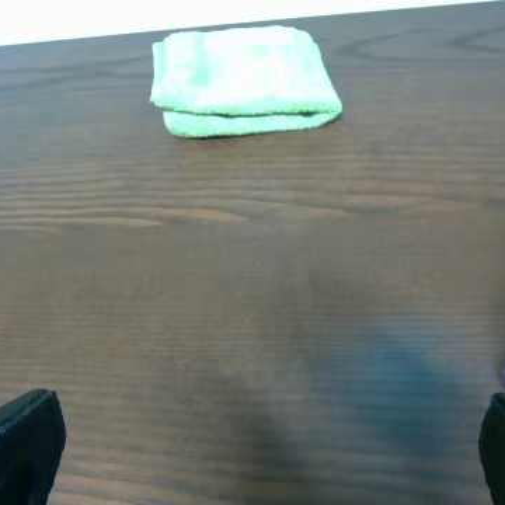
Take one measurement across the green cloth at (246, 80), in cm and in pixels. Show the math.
True span ≈ 14.7 cm
Edge pixels: (152, 88), (327, 75)
Span in the image = √((327 − 152)² + (88 − 75)²) = 175 px
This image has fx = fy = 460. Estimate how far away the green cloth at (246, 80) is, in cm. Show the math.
Depth = focal length × true span ÷ span in the image = 460 × 14.7 ÷ 175 = 38.6 cm
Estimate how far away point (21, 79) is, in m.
0.508
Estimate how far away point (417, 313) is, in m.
0.251
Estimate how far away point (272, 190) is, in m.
0.334
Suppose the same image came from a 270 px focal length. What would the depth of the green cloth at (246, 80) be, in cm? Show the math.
Depth = focal length × true span ÷ span in the image = 270 × 14.7 ÷ 175 = 22.7 cm
